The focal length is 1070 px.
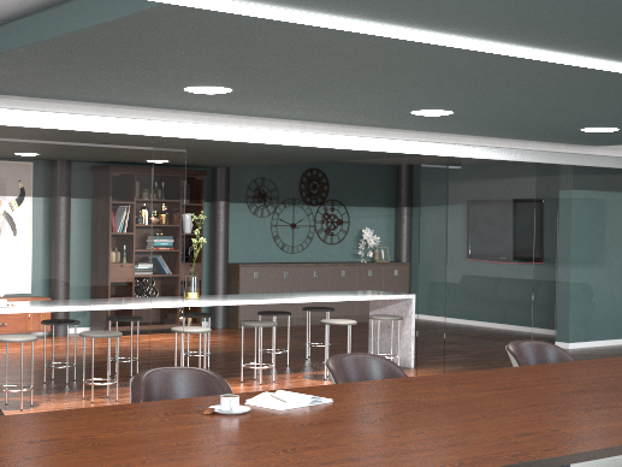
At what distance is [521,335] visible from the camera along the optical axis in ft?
28.2

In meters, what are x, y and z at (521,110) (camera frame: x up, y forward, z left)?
(0.71, 6.22, -1.21)

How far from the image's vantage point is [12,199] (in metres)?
5.92

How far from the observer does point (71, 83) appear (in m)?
5.23

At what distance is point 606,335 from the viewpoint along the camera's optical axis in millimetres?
9287

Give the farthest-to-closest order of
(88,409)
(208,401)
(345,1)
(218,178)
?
1. (218,178)
2. (208,401)
3. (88,409)
4. (345,1)

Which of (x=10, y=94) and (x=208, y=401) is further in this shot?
(x=10, y=94)

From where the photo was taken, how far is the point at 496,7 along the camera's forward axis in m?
3.31

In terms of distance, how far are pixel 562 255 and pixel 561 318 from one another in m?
0.52

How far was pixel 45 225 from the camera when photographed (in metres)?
6.05

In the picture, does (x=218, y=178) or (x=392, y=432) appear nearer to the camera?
(x=392, y=432)

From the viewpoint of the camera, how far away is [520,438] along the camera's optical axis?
3348 mm

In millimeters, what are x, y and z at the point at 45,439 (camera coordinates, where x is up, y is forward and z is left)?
(-612, 3121, 788)

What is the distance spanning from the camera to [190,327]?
8429mm

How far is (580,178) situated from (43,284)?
16.0ft

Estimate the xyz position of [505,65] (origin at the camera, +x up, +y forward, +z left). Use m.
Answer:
(0.70, 4.50, -0.81)

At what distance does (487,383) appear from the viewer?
14.8 feet

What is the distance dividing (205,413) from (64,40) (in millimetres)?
1494

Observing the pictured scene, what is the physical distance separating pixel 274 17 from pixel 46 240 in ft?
10.1

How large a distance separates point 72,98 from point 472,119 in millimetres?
2529

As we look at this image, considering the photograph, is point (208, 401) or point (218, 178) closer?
point (208, 401)

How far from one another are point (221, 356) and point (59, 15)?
7095 mm

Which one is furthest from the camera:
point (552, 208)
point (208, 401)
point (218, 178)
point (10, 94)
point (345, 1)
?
point (218, 178)
